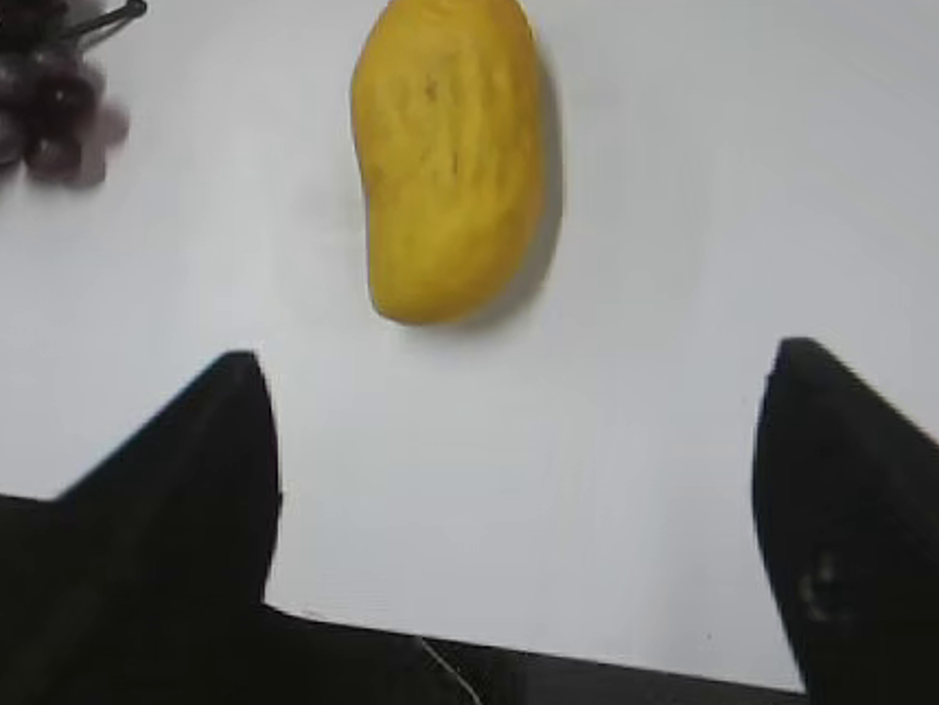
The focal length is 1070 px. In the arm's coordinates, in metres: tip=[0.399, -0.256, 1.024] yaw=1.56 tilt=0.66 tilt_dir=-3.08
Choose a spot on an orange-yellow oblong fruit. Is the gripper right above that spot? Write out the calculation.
Orange-yellow oblong fruit: pixel (451, 141)
Going straight down, the gripper lands at: (549, 452)
Gap right in the picture ≈ -0.027 m
Gap up in the picture ≈ 0.091 m
Picture right, in the arm's axes = (cos(yaw), sin(yaw)) = (cos(1.56), sin(1.56)) = (0.011, 1.000)
Picture up, in the arm's axes = (-sin(yaw), cos(yaw)) = (-1.000, 0.011)
Move = gap right × picture right + gap up × picture up = -0.027 × (0.011, 1.000) + 0.091 × (-1.000, 0.011) = (-0.091, -0.026) m
Target = tip + move = (0.399, -0.256) + (-0.091, -0.026) = (0.308, -0.282) m
Length of the move = √((-0.091)² + (-0.026)²) = 0.095 m
Lined up (within 0.02 m)? 0.095 ≥ 0.02, so no
